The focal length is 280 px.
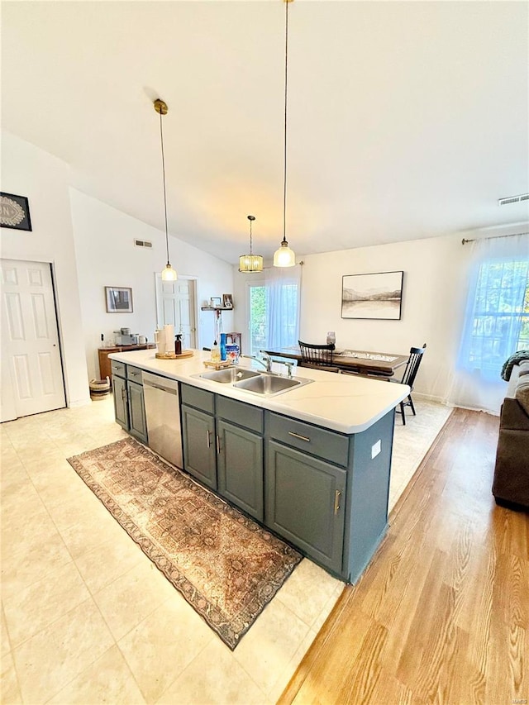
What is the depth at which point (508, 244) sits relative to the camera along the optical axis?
348 centimetres

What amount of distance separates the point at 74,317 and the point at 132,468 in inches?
99.5

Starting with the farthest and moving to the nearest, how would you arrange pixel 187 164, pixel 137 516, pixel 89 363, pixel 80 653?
pixel 89 363
pixel 187 164
pixel 137 516
pixel 80 653

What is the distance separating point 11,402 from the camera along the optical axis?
11.3ft

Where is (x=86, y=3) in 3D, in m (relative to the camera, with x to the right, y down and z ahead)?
(-1.11, -2.17, 1.76)

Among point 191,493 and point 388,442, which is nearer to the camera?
point 388,442

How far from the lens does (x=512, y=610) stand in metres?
1.36

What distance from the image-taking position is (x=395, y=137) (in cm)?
235

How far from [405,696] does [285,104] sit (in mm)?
3407

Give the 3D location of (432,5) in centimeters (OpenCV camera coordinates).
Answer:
(88, -181, 148)

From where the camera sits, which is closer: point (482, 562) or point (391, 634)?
point (391, 634)

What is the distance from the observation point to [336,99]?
211cm

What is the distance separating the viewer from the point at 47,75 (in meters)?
2.37

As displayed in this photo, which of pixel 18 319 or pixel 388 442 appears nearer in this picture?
pixel 388 442

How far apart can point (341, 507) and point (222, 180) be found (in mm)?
3579

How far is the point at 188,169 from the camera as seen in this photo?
3301mm

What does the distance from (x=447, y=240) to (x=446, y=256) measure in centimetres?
21

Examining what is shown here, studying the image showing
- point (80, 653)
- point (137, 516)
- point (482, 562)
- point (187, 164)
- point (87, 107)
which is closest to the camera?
point (80, 653)

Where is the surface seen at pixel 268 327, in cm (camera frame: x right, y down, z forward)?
(8, -54, 614)

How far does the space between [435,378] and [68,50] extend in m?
5.32

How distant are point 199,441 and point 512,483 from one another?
2.27 m

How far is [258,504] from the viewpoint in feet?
5.80

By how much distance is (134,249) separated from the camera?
5094mm
